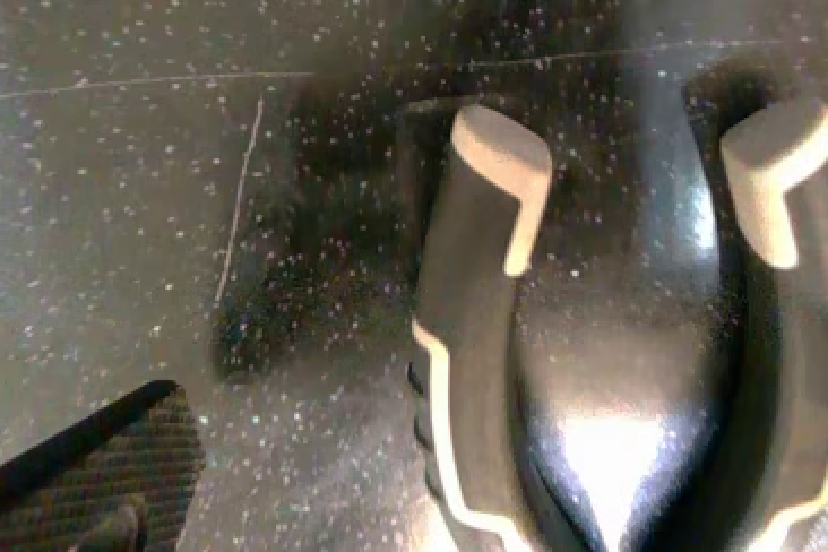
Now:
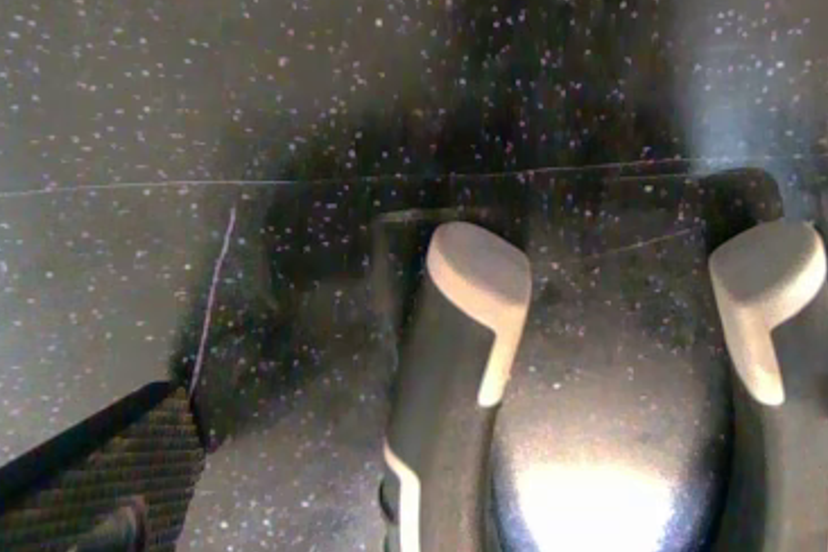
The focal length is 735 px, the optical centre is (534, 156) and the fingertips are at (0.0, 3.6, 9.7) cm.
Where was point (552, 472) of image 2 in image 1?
[571, 360]
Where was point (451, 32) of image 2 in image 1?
out of view
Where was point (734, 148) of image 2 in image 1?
[743, 31]
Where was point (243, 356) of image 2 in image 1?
[271, 249]
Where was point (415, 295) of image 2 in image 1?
[438, 182]
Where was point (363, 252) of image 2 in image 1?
[386, 143]
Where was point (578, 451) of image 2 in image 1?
[595, 338]
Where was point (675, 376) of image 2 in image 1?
[688, 261]
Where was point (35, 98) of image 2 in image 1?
out of view
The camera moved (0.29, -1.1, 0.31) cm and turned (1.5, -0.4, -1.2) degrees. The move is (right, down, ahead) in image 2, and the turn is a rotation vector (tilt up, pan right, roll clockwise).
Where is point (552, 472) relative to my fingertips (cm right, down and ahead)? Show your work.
Same point in image 1: (571, 360)
Lens distortion: small
With the camera's turn undone = (571, 360) rotated by (-1.5, 0.4, 1.2) degrees = (572, 382)
Parallax in y = 382 - 472 = -90 px
Pixels from centre = 382 - 156 = 226 px
Depth = (focal length * move down - pixels from centre * move ahead) / parallax = (735 * (-1.1) - 226 * 0.31) / (-90) = (-808.5 - 70.06) / (-90) = -878.56 / (-90) = 9.8 cm
Right of the camera = (x - centre x) * depth / focal length = (552 - 534) * 9.8 / 735 = 0.2 cm
Down from the camera = (y - centre y) * depth / focal length = (472 - 156) * 9.8 / 735 = 4.2 cm
From the fingertips = (right, down, depth) - fingertips = (0.2, 4.2, 9.8) - (0.0, 3.6, 9.7) = (0.2, 0.6, 0.1) cm
Is that point where the fingertips would close? yes
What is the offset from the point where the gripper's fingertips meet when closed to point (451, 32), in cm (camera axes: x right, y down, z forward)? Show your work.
Same point in image 1: out of view, so can't triangulate
Estimated depth ~ 7.9 cm
Right of the camera = (x - centre x) * depth / focal length = (451 - 534) * 7.9 / 735 = -0.9 cm
Down from the camera = (y - centre y) * depth / focal length = (32 - 156) * 7.9 / 735 = -1.3 cm
From the fingertips = (right, down, depth) - fingertips = (-0.9, -1.3, 7.9) - (0.0, 3.6, 9.7) = (-0.9, -4.9, -1.8) cm
Is that point where the fingertips would close? no
